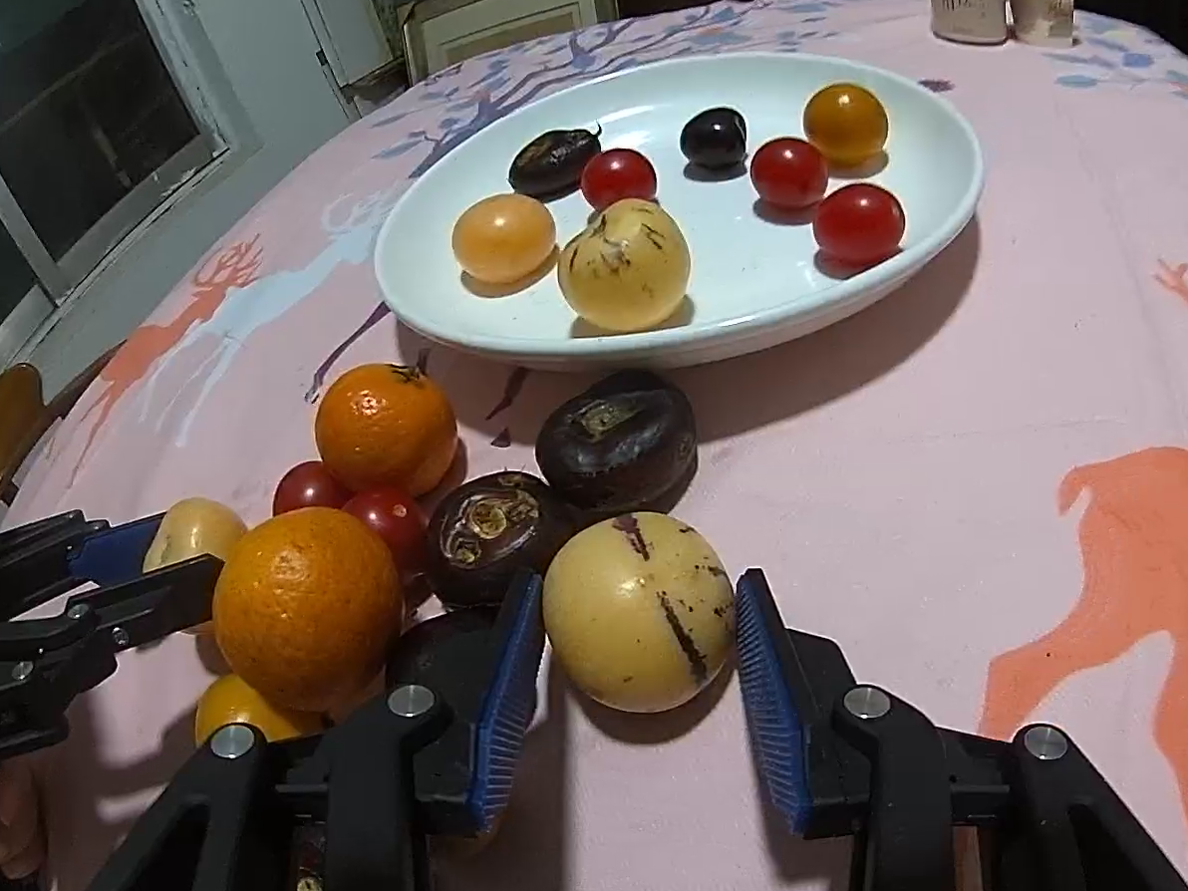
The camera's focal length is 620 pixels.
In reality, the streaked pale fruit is 3.7 centimetres wide.
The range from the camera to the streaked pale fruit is 10.8 centimetres.
